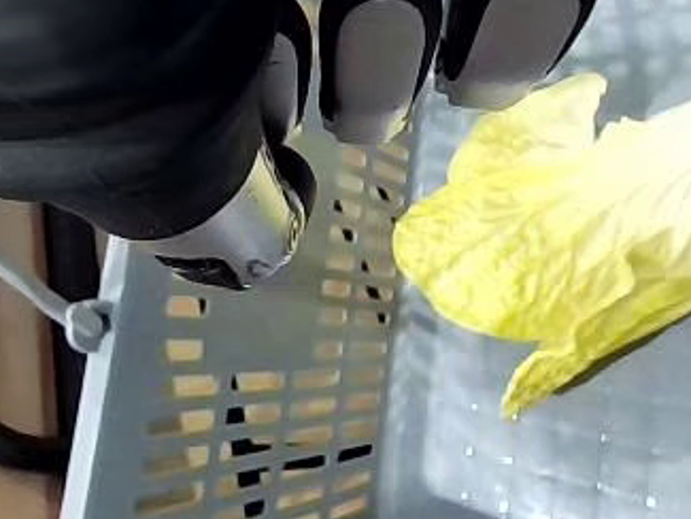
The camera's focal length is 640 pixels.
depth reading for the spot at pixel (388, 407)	35.1 cm.
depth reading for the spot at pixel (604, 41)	32.2 cm.
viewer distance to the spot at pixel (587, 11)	9.8 cm.
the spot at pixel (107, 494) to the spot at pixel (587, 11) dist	22.0 cm.
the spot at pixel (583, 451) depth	30.6 cm.
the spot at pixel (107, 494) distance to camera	23.2 cm.
